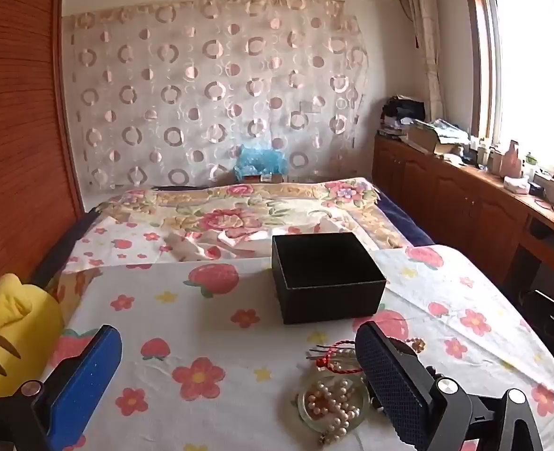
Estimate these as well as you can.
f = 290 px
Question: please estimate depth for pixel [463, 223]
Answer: 1.42 meters.

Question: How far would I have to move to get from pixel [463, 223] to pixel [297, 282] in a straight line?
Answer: 1.46 meters.

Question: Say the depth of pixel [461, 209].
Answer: 1.43 meters.

